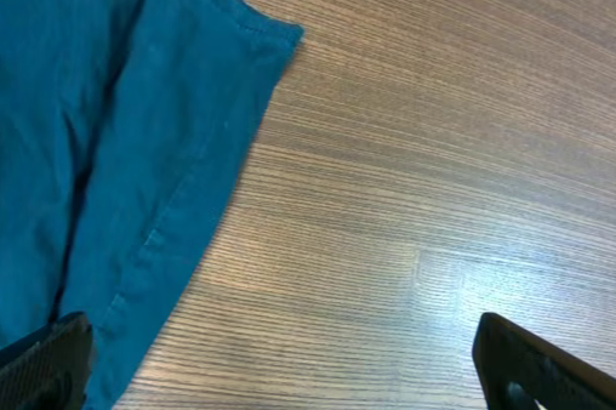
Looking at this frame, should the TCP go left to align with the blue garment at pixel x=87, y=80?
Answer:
yes
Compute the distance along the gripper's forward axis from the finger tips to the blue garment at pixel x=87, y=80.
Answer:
4 inches
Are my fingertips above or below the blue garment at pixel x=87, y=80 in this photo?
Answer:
below
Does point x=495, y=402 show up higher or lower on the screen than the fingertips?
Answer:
lower
